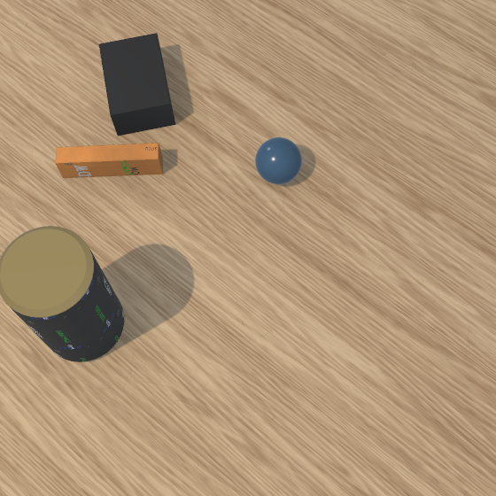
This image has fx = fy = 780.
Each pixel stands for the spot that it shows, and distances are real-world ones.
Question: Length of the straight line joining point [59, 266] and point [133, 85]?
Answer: 223 millimeters

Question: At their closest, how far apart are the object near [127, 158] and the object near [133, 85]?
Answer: 25 millimeters

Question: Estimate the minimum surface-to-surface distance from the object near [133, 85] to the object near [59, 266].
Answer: 143 millimeters

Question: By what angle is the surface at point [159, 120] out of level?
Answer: 90 deg

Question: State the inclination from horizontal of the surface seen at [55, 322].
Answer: 90 deg

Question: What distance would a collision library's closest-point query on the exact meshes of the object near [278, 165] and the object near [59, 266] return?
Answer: 157 millimeters

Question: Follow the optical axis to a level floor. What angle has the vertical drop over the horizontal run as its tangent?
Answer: 67 deg

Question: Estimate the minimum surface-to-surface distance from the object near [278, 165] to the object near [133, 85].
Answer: 85 millimeters

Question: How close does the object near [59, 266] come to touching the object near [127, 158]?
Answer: 101 millimeters

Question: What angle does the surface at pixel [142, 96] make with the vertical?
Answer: 90 deg

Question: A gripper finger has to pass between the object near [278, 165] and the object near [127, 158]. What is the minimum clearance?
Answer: 82 millimeters

